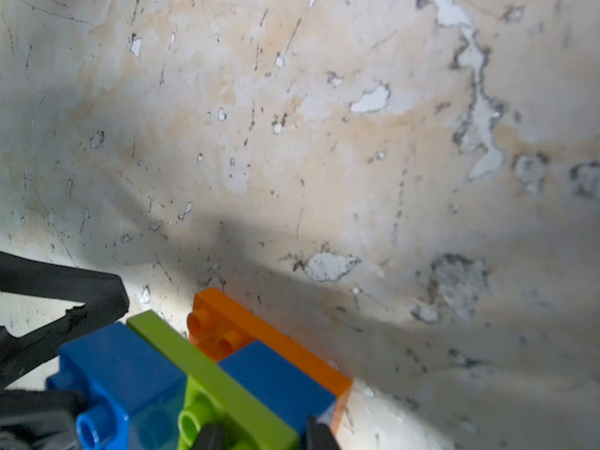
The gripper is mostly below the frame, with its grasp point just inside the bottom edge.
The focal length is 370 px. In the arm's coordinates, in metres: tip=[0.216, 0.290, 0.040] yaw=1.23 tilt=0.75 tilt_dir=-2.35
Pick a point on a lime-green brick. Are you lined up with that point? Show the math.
Lime-green brick: pixel (261, 440)
Spot straight below the gripper: (254, 445)
Gap right in the picture ≈ 0.007 m
Gap up in the picture ≈ 0.008 m
Picture right, in the arm's axes = (cos(yaw), sin(yaw)) = (cos(1.23), sin(1.23)) = (0.334, 0.942)
Picture up, in the arm's axes = (-sin(yaw), cos(yaw)) = (-0.942, 0.334)
Move = gap right · picture right + gap up · picture up = 0.007 · (0.334, 0.942) + 0.008 · (-0.942, 0.334) = (-0.005, 0.009) m
New position = tip + move = (0.216, 0.290) + (-0.005, 0.009) = (0.211, 0.299) m
Length of the move = √((-0.005)² + 0.009²) = 0.010 m
Lined up (within 0.02 m)? 0.010 < 0.02, so yes
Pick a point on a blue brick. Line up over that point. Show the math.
Blue brick: pixel (129, 380)
Spot straight below the gripper: (254, 445)
Gap right in the picture ≈ -0.027 m
Gap up in the picture ≈ 0.015 m
Picture right, in the arm's axes = (cos(yaw), sin(yaw)) = (cos(1.23), sin(1.23)) = (0.334, 0.942)
Picture up, in the arm's axes = (-sin(yaw), cos(yaw)) = (-0.942, 0.334)
Move = gap right · picture right + gap up · picture up = -0.027 · (0.334, 0.942) + 0.015 · (-0.942, 0.334) = (-0.023, -0.020) m
New position = tip + move = (0.216, 0.290) + (-0.023, -0.020) = (0.193, 0.270) m
Length of the move = √((-0.023)² + (-0.020)²) = 0.030 m
Already lined up (within 0.02 m)? 0.030 ≥ 0.02, so no
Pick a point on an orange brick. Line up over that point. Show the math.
Orange brick: pixel (224, 327)
Spot straight below the gripper: (254, 445)
Gap right in the picture ≈ -0.030 m
Gap up in the picture ≈ 0.015 m
Picture right, in the arm's axes = (cos(yaw), sin(yaw)) = (cos(1.23), sin(1.23)) = (0.334, 0.942)
Picture up, in the arm's axes = (-sin(yaw), cos(yaw)) = (-0.942, 0.334)
Move = gap right · picture right + gap up · picture up = -0.030 · (0.334, 0.942) + 0.015 · (-0.942, 0.334) = (-0.024, -0.023) m
New position = tip + move = (0.216, 0.290) + (-0.024, -0.023) = (0.192, 0.267) m
Length of the move = √((-0.024)² + (-0.023)²) = 0.033 m
Already lined up (within 0.02 m)? 0.033 ≥ 0.02, so no
